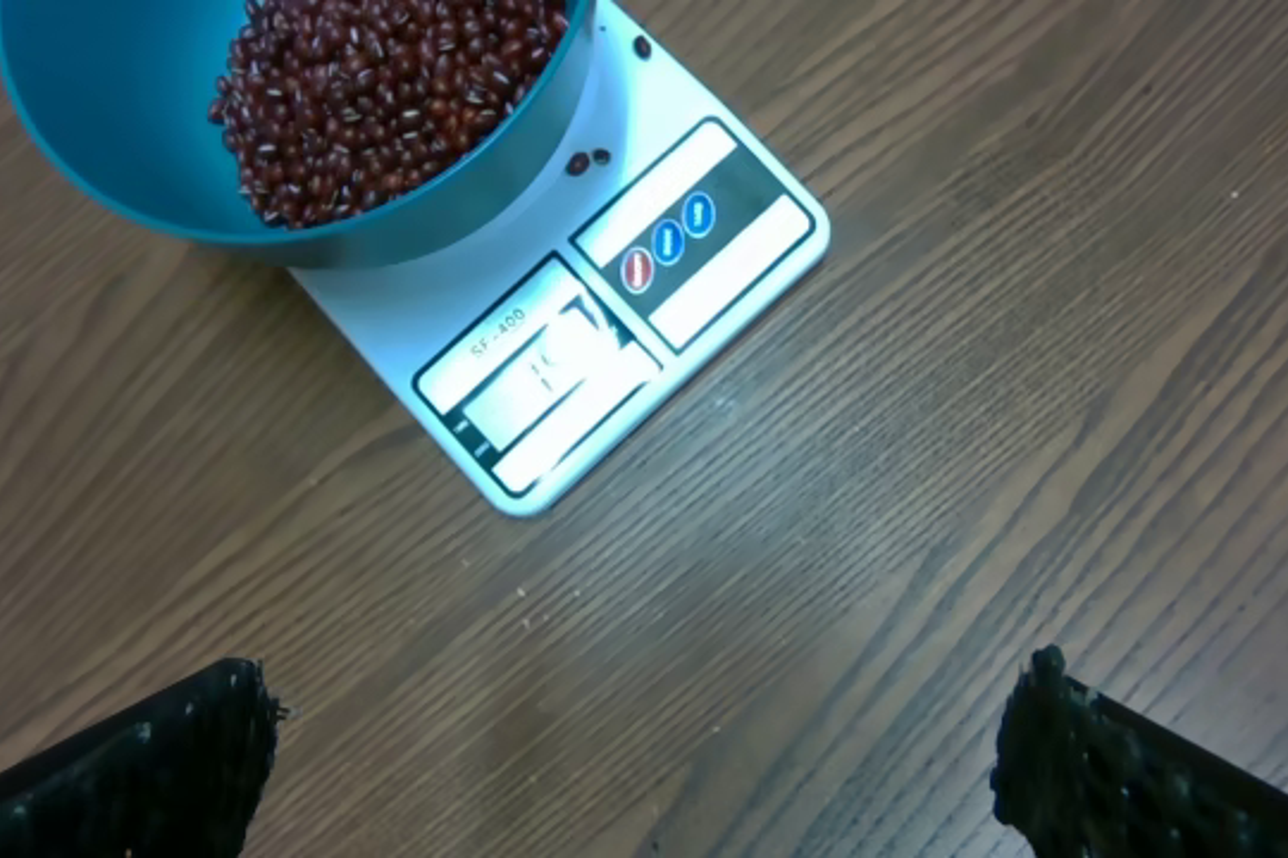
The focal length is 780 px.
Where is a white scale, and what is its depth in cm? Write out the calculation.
Pixel: (537, 332)
Endpoints: (403, 404), (733, 114)
Size in the image = sqrt((733 - 403)^2 + (404 - 114)^2) = 439 px
Actual size ≈ 15.2 cm
Distance from the camera = focal length * actual size / size in the image = 780 * 15.2 / 439 = 27.0 cm
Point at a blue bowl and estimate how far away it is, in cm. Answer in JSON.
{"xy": [113, 63], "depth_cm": 23.3}
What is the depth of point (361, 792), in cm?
26.3
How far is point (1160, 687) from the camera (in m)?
0.246
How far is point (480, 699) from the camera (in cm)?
26.5
